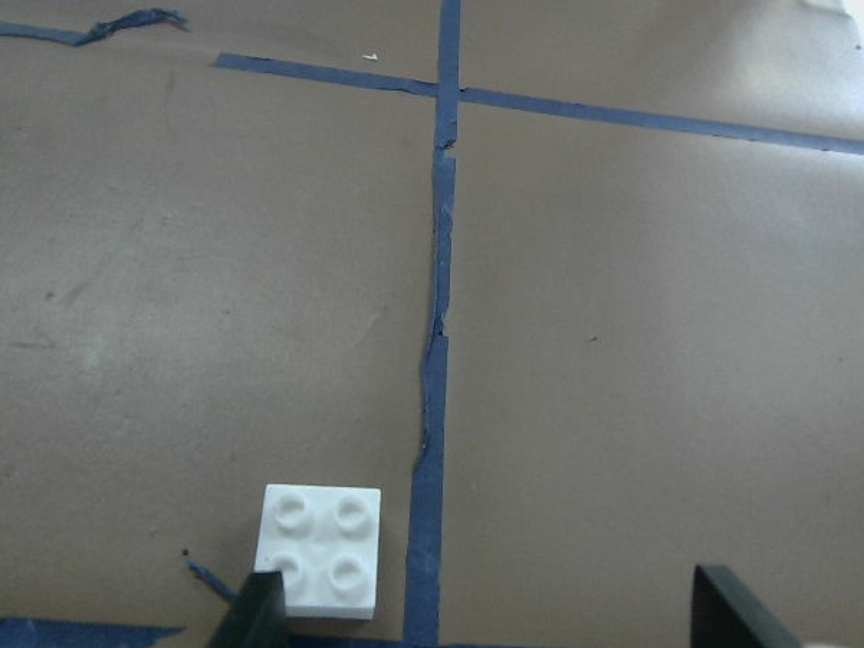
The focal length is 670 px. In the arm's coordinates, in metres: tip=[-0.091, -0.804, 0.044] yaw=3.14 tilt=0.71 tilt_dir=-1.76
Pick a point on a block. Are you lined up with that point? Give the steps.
Block: at (319, 530)
Going straight down, the gripper lands at: (457, 618)
Offset right in the image ~ -0.040 m
Offset up in the image ~ 0.017 m
Image right, in the arm's axes = (cos(yaw), sin(yaw)) = (cos(3.14), sin(3.14)) = (-1.000, 0.002)
Image up, in the arm's axes = (-sin(yaw), cos(yaw)) = (-0.002, -1.000)
Move = offset right * image right + offset up * image up = -0.040 * (-1.000, 0.002) + 0.017 * (-0.002, -1.000) = (0.040, -0.017) m
New position = tip + move = (-0.091, -0.804) + (0.040, -0.017) = (-0.051, -0.821) m
Distance to move = sqrt(0.040**2 + (-0.017)**2) = 0.043 m
Lined up (within 0.02 m)? 0.043 >= 0.02, so no
